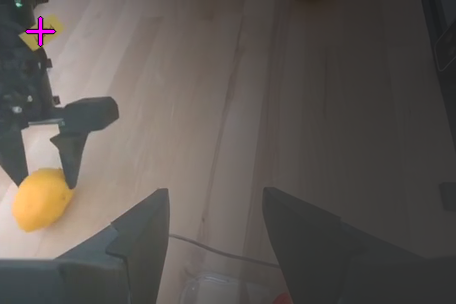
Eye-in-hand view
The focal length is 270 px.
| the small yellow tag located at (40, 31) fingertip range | 25.4 cm |
